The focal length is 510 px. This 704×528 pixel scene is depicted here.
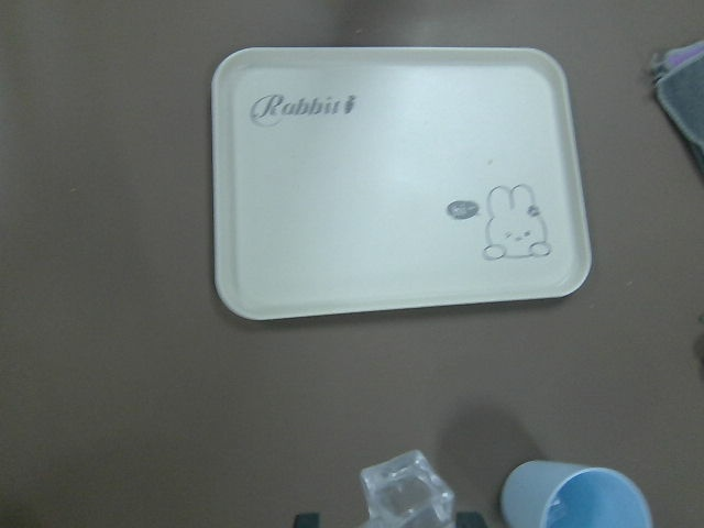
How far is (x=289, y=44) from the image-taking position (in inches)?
17.22

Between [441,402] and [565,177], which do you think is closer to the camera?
[441,402]

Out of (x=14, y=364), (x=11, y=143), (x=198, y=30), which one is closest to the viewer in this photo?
(x=14, y=364)

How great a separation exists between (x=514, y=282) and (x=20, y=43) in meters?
0.443

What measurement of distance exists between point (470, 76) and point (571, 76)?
9.9 centimetres

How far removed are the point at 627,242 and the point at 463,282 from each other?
0.517ft

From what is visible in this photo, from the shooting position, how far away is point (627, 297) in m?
0.441

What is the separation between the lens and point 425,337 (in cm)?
41.0

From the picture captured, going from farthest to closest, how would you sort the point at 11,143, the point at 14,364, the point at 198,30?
the point at 198,30, the point at 11,143, the point at 14,364

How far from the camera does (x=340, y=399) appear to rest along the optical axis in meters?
0.392

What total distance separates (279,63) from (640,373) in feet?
1.315

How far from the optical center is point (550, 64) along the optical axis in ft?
1.513

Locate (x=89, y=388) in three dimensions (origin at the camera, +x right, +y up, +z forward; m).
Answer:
(-0.189, -0.088, 0.368)

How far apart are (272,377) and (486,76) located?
0.320m

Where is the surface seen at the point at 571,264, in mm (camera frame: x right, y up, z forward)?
(187, 2, 437)

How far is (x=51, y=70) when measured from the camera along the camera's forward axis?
40.4cm

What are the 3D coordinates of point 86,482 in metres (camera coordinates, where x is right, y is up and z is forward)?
(-0.186, -0.151, 0.357)

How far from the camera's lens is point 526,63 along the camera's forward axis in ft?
1.522

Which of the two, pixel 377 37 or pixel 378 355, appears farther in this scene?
pixel 377 37

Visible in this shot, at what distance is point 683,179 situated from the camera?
470mm

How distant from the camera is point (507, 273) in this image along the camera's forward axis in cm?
42.8

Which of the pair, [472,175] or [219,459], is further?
[472,175]

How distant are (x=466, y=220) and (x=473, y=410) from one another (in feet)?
0.509
